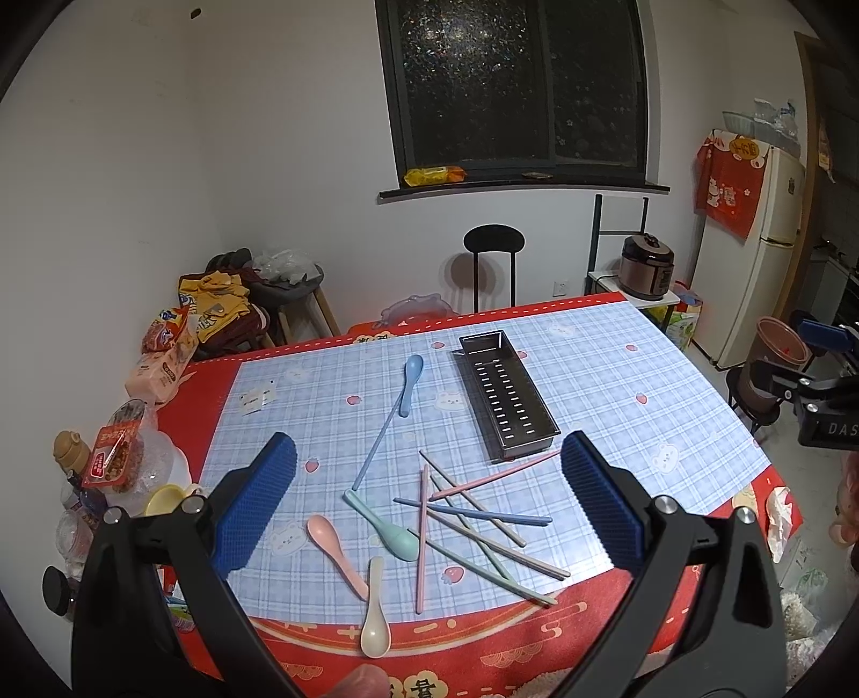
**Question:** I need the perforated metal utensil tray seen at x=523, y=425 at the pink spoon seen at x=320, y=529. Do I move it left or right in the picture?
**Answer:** Left

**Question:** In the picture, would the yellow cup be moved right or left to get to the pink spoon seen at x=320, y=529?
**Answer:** Right

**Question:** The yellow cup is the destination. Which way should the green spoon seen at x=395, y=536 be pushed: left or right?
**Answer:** Left

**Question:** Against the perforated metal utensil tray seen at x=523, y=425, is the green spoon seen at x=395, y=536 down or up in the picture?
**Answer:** Down

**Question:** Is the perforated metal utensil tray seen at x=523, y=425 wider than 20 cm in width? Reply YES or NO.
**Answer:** NO

